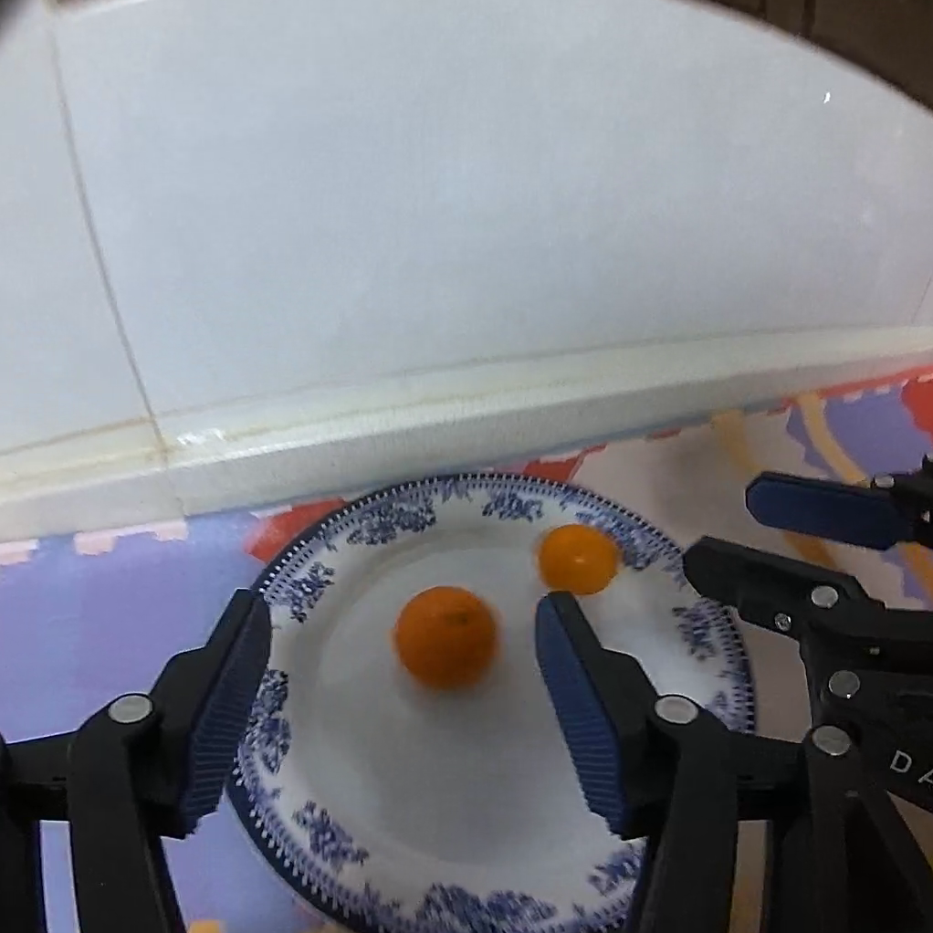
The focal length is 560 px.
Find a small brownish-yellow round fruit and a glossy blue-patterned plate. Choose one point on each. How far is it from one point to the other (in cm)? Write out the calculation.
Small brownish-yellow round fruit: pixel (446, 627), depth ≈ 19.9 cm
Glossy blue-patterned plate: pixel (432, 821), depth ≈ 17.3 cm
Offset in the image plane ≈ 7.0 cm
Depth offset = 19.9 - 17.3 = 2.6 cm
Straight-line distance = √(offset in the image plane² + depth offset²) = √(7.0² + 2.6²) = 7.5 cm
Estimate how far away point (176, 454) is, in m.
0.255
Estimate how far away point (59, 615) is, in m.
0.232
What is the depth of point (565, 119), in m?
0.194
